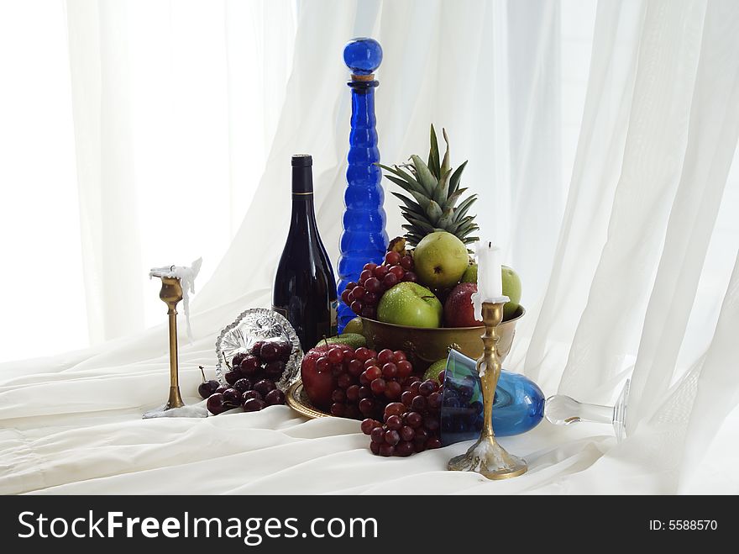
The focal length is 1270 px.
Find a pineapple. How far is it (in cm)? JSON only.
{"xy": [433, 196], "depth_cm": 183.9}
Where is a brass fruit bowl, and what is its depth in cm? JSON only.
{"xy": [436, 340], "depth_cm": 170.3}
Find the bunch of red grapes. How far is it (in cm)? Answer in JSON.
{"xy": [364, 379], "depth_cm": 168.0}
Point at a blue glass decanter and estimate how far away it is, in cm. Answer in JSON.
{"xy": [360, 172], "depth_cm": 199.6}
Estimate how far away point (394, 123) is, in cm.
230.0
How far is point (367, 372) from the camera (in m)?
1.67
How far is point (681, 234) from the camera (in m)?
1.63
